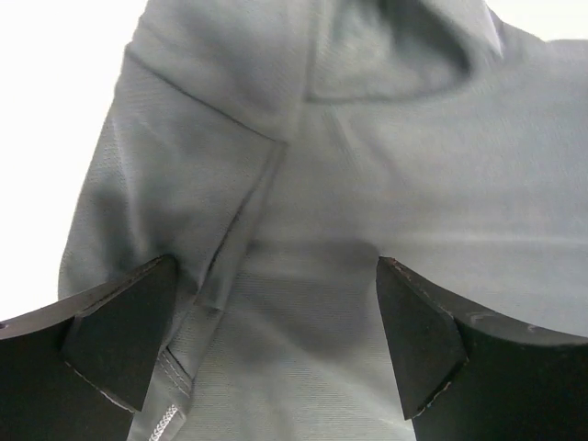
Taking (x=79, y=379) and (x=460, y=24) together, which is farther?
(x=460, y=24)

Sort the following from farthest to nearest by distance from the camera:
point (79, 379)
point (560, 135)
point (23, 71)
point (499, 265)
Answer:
1. point (499, 265)
2. point (560, 135)
3. point (23, 71)
4. point (79, 379)

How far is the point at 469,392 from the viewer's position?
0.237 feet

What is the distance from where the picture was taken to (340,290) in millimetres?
163

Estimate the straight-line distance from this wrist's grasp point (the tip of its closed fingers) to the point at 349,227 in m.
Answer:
0.04

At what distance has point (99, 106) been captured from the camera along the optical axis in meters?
0.13

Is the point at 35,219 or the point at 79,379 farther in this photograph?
the point at 35,219

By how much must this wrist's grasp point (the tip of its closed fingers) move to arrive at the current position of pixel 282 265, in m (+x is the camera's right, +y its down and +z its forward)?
(0.003, 0.001, 0.007)

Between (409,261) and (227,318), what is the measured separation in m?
0.09

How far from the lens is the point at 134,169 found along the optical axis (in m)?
0.13

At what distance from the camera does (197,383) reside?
0.16 metres

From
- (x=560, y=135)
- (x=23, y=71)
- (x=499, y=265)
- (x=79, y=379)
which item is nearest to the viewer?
(x=79, y=379)

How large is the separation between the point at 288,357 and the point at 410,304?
0.267 feet

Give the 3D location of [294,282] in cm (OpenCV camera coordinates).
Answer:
(0.3, 2.6, 16.0)

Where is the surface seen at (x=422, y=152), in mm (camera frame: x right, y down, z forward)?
(54, -29, 143)

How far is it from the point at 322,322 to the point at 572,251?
0.12 m

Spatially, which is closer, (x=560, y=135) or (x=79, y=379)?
(x=79, y=379)

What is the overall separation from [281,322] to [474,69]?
0.13 metres

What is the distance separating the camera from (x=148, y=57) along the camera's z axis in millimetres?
124

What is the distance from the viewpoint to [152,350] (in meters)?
0.13

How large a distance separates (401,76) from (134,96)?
97mm

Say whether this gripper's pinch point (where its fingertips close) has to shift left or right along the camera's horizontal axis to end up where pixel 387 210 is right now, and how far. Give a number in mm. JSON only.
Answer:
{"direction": "right", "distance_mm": 47}

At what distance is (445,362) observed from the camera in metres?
0.08

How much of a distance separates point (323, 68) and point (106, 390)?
4.85 inches

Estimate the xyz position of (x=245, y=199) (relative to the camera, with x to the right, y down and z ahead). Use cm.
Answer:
(-1.6, -1.0, 14.3)

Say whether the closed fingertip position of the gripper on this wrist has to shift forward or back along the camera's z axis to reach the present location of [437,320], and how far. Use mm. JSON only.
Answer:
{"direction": "back", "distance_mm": 62}

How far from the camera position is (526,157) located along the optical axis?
14.7 cm
